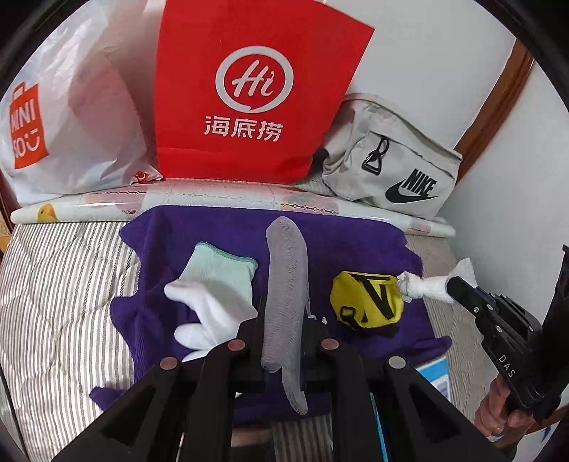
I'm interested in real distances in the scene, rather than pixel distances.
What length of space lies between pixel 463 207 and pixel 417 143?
37.5 cm

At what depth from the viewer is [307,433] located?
0.157 m

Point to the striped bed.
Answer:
(53,291)

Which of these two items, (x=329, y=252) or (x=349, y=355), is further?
(x=329, y=252)

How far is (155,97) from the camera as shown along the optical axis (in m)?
0.174

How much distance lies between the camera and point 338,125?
0.301 meters

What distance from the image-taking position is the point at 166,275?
0.186m

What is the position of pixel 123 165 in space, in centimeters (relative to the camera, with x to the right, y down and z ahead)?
(-19.7, -10.3, 20.9)

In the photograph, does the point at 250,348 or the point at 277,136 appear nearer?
the point at 250,348

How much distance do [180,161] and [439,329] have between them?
1.576 ft

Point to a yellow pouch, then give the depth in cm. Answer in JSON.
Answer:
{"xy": [366, 302], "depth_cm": 23.6}

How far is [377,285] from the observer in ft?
0.854

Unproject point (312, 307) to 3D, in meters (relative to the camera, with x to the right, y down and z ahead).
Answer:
(0.034, 0.067, 0.232)

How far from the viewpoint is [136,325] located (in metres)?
0.138

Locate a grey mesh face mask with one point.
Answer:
[286, 277]

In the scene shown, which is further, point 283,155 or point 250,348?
point 283,155

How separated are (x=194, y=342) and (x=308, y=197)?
0.723ft

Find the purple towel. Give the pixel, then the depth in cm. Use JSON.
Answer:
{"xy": [221, 231], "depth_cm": 22.8}

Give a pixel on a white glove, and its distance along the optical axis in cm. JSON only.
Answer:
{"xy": [210, 299], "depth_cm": 14.9}

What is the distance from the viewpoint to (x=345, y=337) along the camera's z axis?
0.220m

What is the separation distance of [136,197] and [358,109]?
1.043ft

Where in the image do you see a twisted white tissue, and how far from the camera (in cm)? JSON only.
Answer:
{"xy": [430, 284], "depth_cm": 17.5}

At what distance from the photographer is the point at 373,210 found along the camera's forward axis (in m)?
0.319
